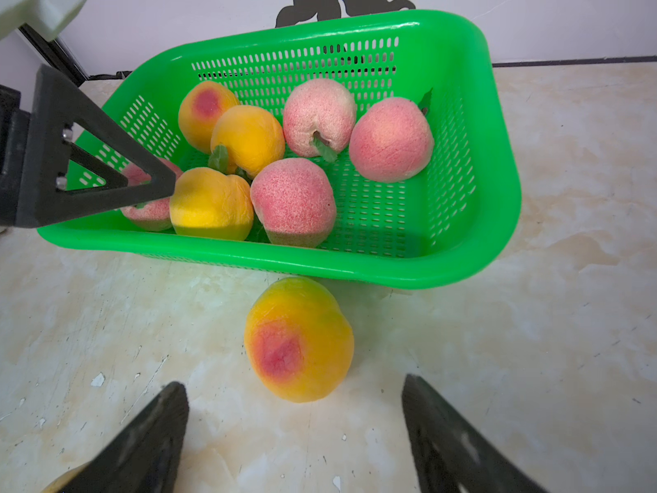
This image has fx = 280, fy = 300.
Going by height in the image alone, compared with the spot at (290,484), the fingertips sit higher.
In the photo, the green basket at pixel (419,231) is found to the right of the gripper.
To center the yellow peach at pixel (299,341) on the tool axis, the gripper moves 0.2 cm to the right and 4.0 cm down.
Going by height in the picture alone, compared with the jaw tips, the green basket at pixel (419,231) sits higher.
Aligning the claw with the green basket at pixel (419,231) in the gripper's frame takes 11.5 cm to the right and 2.2 cm down.
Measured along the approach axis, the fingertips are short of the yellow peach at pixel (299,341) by 6.3 cm.
